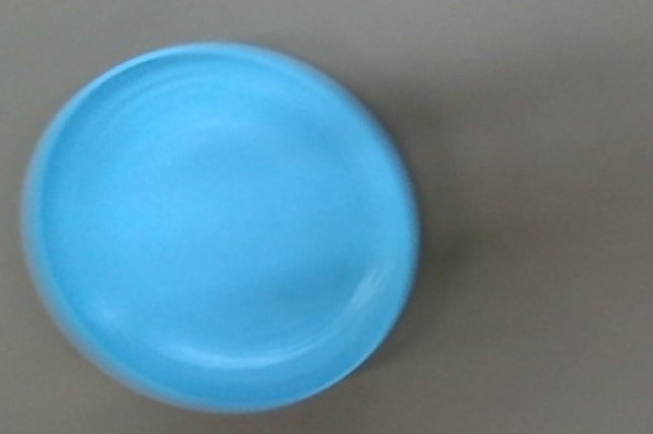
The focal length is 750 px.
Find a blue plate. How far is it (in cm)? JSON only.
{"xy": [219, 216], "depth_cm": 39.7}
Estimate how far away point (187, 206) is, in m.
0.394
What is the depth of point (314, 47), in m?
0.372
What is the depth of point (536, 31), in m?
0.372
